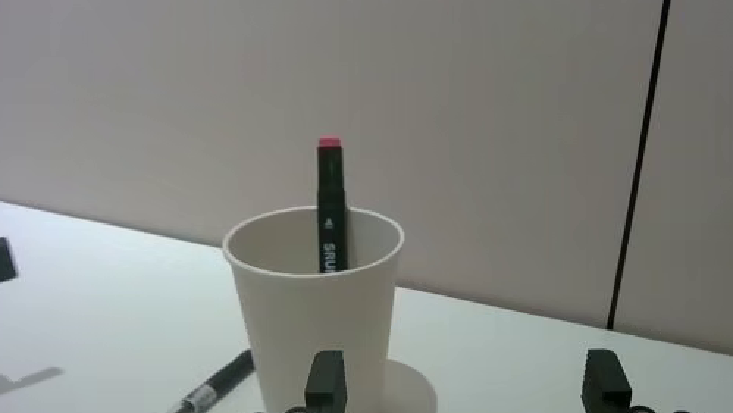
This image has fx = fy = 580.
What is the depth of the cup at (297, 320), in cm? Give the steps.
True span ≈ 7.1 cm
Edges: (242, 313), (388, 332)
Apparent span = √((388 - 242)² + (332 - 313)²) = 147 px
Depth = focal length × true span / apparent span = 580 × 7.1 / 147 = 28.0 cm
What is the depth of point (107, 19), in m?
0.486
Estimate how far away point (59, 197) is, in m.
0.593
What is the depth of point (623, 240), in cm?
40.5
